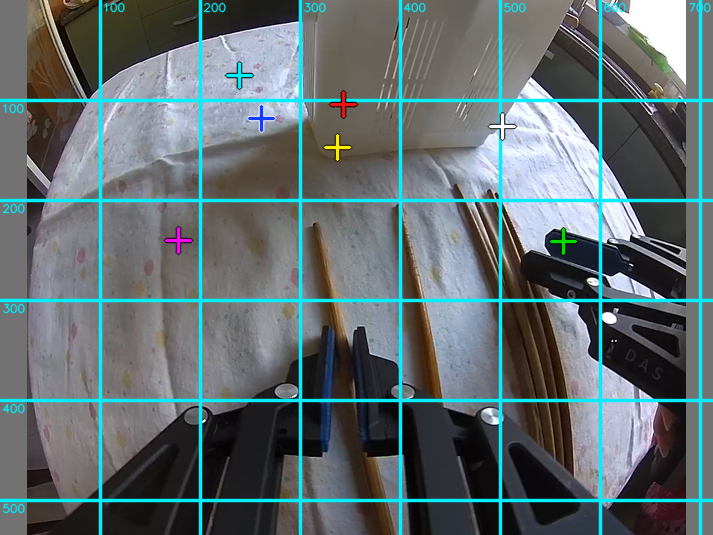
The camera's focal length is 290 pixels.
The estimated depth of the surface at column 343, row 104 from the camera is 13.0 cm.
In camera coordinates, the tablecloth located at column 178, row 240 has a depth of 13.5 cm.
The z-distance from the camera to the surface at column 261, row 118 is 17.7 cm.
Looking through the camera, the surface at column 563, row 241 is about 15.0 cm away.
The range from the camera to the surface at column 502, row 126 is 21.6 cm.
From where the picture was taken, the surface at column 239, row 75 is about 20.1 cm away.
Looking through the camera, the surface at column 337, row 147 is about 16.0 cm away.
